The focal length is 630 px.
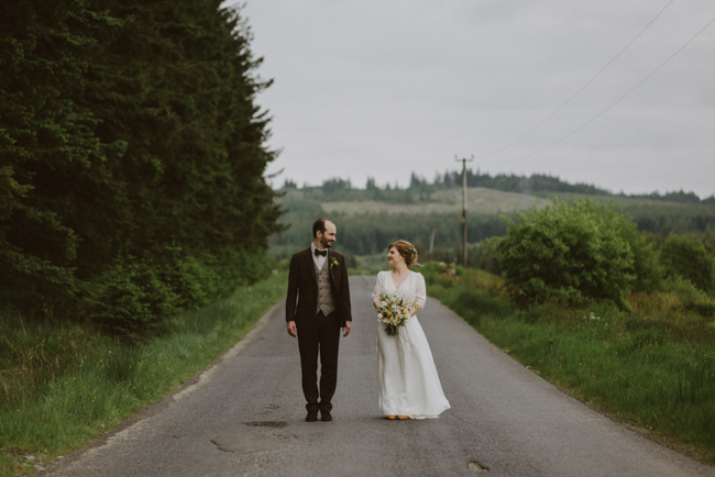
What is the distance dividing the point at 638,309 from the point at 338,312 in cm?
1820

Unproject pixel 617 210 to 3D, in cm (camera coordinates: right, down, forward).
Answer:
(1056, -114, 2539)

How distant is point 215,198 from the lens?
24.4 metres

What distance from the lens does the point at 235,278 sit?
2908cm

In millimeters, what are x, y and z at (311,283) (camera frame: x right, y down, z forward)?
(-547, 534, 7492)

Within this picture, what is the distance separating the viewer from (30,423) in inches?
242

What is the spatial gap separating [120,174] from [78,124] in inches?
122

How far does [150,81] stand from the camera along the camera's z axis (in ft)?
51.2

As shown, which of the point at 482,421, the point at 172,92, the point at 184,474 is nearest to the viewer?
the point at 184,474

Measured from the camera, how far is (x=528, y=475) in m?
5.38

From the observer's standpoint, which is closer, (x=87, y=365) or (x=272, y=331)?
(x=87, y=365)

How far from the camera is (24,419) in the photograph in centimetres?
625

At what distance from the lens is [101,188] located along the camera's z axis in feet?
43.0

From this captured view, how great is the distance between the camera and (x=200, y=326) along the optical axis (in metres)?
14.6

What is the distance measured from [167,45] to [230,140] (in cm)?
1212

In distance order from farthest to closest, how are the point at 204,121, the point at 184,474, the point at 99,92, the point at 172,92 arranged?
the point at 204,121
the point at 172,92
the point at 99,92
the point at 184,474

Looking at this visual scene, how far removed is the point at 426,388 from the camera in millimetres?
7652

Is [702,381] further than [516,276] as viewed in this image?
No

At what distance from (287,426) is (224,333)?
8269mm

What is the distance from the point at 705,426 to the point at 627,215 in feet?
71.3

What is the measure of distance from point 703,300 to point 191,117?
22469 mm

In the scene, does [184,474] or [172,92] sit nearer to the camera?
[184,474]

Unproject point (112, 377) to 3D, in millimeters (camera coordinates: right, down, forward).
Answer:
(-3375, 1919, 8625)
